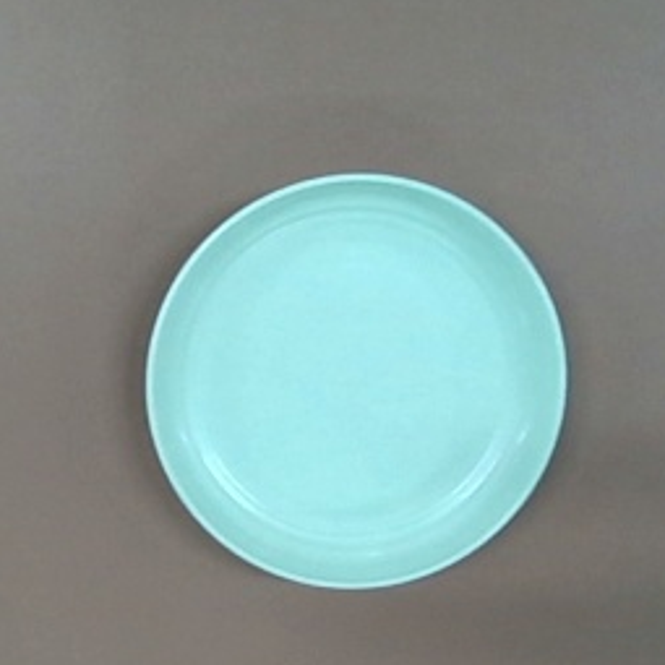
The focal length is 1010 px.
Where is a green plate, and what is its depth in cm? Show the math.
Location: (353, 376)
Opposite edges: (147, 382), (567, 382)
Size in the image = 567 - 147 = 420 px
Physical size ≈ 19.8 cm
Depth = focal length * physical size / size in the image = 1010 * 19.8 / 420 = 47.6 cm
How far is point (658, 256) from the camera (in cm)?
48.4
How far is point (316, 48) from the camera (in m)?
0.46
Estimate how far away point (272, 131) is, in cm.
47.4
